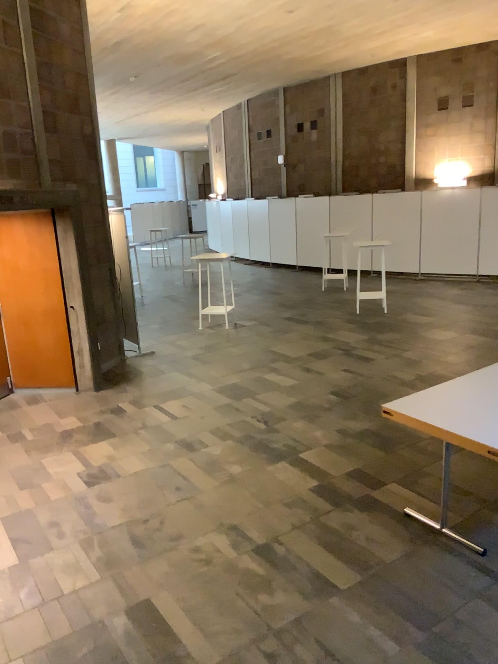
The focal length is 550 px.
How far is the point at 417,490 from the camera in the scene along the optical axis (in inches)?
151

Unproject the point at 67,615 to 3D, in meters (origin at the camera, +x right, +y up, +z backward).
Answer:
(-0.94, -1.52, -2.87)

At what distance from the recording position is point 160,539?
3449 millimetres

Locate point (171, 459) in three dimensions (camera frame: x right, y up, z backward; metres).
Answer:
(-0.63, -1.10, -4.51)

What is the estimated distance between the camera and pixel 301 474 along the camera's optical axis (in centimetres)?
414

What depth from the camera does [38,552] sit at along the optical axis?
337cm

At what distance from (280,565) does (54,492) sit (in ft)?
6.08

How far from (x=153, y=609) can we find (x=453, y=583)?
1.61 metres

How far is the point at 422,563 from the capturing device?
312 centimetres

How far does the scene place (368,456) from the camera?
171 inches

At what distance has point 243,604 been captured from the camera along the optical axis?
9.48ft

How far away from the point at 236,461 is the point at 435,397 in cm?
167

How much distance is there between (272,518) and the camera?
3611mm

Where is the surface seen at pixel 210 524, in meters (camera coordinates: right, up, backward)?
(-0.25, -1.30, -3.58)

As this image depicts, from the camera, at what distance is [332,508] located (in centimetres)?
369
